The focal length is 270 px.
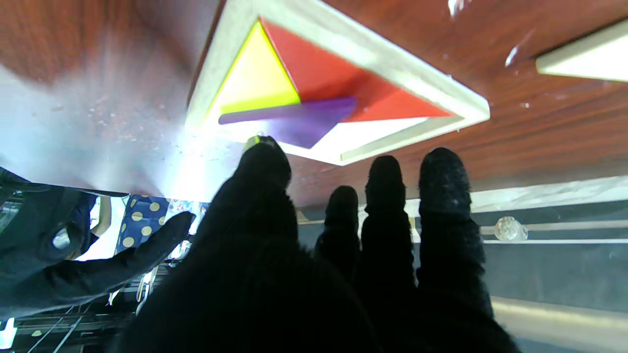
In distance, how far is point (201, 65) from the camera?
0.138 metres

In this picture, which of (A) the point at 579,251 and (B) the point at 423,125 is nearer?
(B) the point at 423,125

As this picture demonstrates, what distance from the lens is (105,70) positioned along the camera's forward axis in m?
0.147

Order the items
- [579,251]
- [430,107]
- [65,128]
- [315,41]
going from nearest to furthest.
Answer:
[315,41]
[430,107]
[65,128]
[579,251]

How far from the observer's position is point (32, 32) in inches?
4.83

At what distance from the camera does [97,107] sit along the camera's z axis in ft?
0.607

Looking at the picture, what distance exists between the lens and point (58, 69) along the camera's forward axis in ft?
0.487

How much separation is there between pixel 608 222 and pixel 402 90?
1.327 feet

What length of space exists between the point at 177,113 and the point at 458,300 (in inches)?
7.69

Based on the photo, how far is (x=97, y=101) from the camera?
17.8 cm

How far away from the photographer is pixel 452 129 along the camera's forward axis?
0.603 ft

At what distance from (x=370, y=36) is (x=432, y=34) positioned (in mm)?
28

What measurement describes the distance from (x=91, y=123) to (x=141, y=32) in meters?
0.139

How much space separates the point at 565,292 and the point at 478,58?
414mm

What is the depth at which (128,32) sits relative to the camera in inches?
4.72

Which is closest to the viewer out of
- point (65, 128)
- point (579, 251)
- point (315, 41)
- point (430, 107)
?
point (315, 41)

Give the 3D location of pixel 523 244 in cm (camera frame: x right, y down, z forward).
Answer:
(32.1, 11.2, 41.1)

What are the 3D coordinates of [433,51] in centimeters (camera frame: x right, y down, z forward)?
(5.6, -5.8, 12.7)

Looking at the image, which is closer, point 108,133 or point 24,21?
point 24,21

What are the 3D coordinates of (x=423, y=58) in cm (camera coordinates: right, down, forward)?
(5.3, -5.6, 13.2)

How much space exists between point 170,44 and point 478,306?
0.549ft

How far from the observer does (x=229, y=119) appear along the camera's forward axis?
0.560ft

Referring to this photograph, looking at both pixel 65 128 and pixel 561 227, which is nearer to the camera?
pixel 65 128
